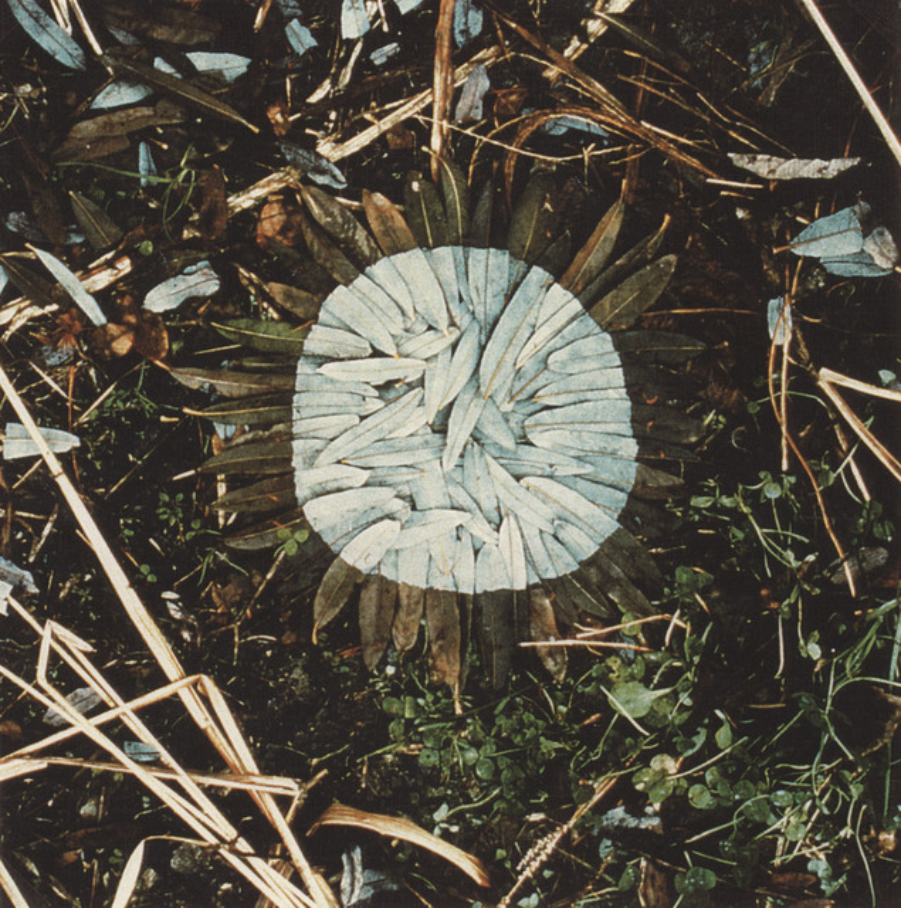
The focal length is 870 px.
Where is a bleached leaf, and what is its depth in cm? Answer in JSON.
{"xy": [793, 166], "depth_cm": 68.4}
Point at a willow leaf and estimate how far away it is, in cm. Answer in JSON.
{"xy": [233, 380], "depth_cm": 69.1}
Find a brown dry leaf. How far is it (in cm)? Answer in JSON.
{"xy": [406, 836], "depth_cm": 69.4}
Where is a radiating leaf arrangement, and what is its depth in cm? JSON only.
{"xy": [463, 423], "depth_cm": 69.2}
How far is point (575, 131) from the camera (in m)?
0.692
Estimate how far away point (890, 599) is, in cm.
70.4
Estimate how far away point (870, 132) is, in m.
0.691
